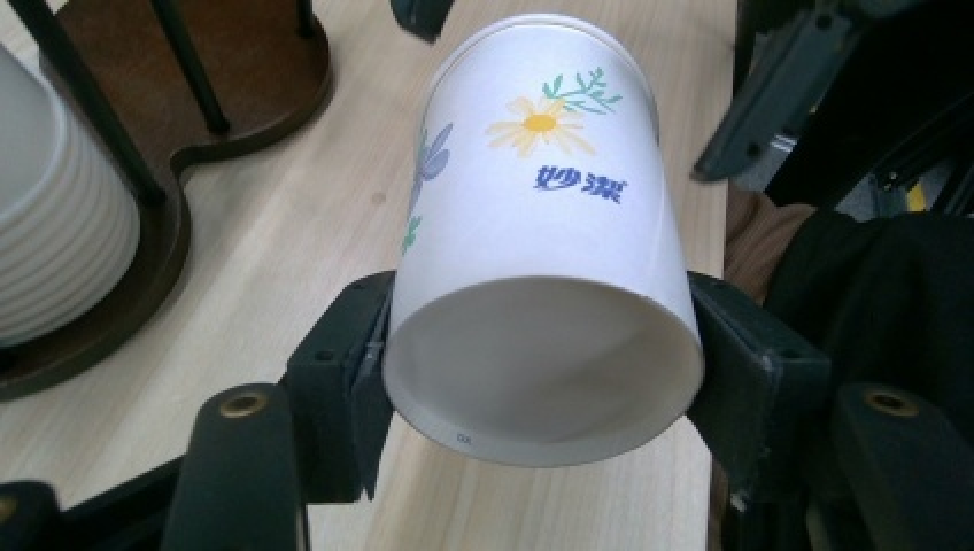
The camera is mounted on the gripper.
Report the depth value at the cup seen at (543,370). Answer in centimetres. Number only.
7.2

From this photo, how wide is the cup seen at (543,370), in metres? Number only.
0.043

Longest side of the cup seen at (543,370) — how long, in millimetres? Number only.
89

